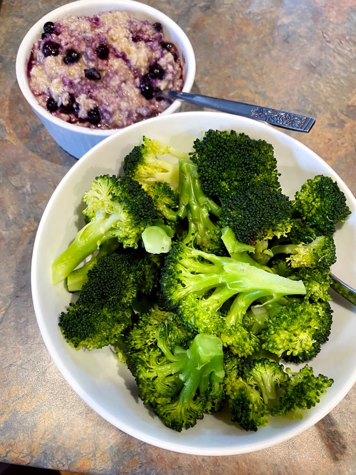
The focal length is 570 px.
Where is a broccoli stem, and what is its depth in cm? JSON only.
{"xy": [83, 245], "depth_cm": 32.0}
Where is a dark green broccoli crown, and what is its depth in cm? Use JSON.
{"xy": [103, 302], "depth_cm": 31.0}
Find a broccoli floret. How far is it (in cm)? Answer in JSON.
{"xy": [215, 285], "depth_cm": 31.1}
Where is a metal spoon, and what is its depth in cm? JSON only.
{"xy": [245, 110], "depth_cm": 36.9}
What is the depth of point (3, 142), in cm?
44.8
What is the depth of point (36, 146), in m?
0.45
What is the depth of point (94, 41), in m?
0.40
